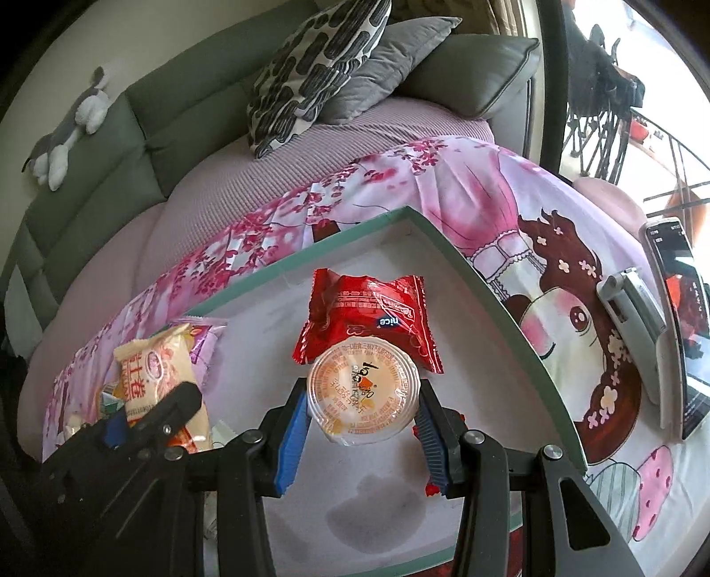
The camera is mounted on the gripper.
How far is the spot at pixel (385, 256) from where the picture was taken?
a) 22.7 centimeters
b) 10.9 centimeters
a) 22.7 centimeters

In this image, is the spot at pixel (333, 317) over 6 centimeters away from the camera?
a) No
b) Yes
b) Yes

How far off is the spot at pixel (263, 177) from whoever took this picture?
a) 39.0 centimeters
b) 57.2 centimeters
a) 39.0 centimeters

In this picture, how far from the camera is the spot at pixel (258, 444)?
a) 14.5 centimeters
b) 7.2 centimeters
b) 7.2 centimeters

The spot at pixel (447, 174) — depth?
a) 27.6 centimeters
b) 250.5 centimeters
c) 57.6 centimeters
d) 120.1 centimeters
a) 27.6 centimeters

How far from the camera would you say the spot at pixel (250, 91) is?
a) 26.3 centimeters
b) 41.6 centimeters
b) 41.6 centimeters

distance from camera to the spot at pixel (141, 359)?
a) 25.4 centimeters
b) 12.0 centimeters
b) 12.0 centimeters

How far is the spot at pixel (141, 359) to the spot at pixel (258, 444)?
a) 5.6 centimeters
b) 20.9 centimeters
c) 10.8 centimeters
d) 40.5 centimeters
c) 10.8 centimeters

